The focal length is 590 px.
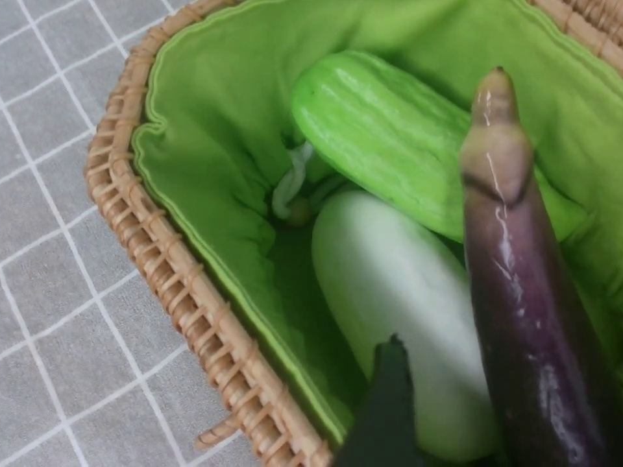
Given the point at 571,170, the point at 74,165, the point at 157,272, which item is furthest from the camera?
the point at 74,165

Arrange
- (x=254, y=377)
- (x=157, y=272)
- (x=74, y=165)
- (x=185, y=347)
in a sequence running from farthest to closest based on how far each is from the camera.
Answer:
1. (x=74, y=165)
2. (x=185, y=347)
3. (x=157, y=272)
4. (x=254, y=377)

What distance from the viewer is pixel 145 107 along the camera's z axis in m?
0.196

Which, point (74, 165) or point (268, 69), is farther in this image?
point (74, 165)

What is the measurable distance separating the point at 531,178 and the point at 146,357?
213mm

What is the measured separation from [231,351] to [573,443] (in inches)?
3.74

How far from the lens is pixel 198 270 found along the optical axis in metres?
0.165

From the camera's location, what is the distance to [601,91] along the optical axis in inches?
7.82

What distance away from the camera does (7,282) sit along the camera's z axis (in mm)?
338

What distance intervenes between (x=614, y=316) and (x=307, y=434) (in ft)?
0.554

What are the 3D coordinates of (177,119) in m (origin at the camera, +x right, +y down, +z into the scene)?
(-0.046, -0.040, 0.205)

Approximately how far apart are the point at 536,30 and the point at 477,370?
123 millimetres

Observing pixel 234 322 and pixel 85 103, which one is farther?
pixel 85 103

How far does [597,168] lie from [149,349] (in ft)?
0.749

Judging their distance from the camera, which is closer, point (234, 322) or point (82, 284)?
point (234, 322)

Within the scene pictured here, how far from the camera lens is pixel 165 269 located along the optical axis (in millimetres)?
174

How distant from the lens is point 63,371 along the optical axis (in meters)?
0.311

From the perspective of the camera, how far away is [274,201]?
0.272 meters

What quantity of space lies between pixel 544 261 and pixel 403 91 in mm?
97

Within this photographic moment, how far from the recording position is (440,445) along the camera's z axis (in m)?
0.214

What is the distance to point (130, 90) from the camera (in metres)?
0.195

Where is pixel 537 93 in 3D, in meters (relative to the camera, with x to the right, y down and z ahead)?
(0.085, -0.052, 0.221)

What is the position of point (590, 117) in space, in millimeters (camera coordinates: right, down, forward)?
(97, -40, 205)
